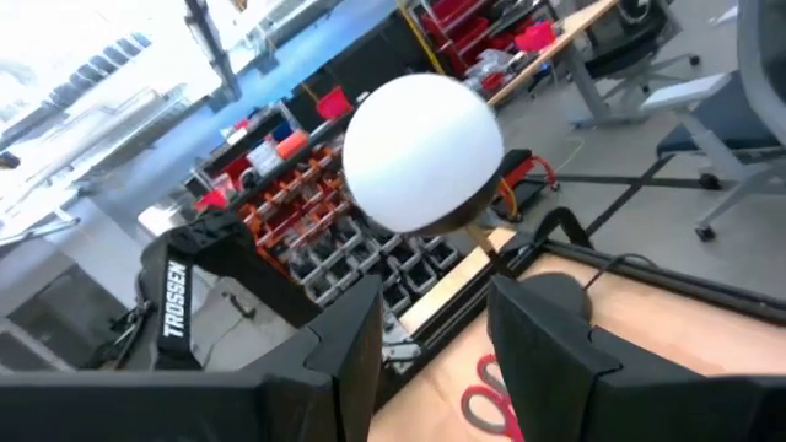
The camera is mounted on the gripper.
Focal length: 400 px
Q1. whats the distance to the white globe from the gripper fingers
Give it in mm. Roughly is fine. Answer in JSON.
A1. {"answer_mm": 333}

